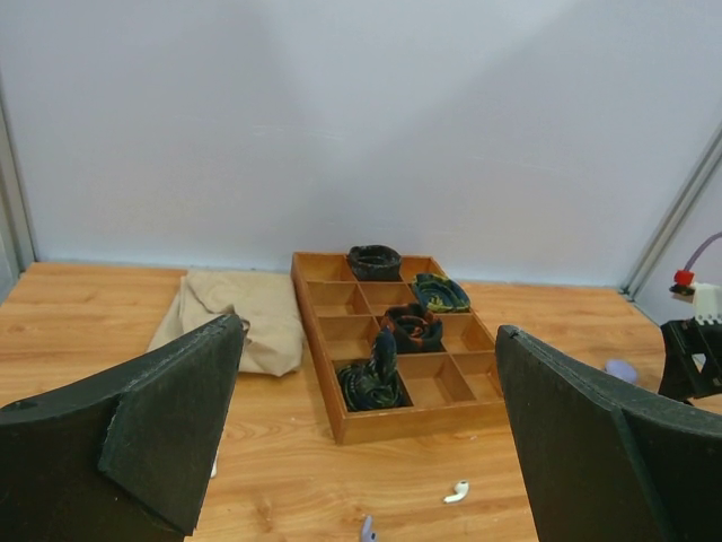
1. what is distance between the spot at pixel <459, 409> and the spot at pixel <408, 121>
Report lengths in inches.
The distance is about 17.4 inches.
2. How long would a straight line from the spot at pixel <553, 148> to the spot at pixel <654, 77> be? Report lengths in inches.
Best guess: 8.0 inches.
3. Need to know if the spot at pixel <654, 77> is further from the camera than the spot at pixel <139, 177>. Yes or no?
Yes
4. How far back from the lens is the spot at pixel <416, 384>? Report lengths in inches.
23.4 inches or so.
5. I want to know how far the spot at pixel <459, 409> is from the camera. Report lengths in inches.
Roughly 20.5 inches.
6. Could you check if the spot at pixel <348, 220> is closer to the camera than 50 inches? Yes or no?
Yes
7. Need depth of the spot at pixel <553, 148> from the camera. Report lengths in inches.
Somewhere near 30.9 inches.
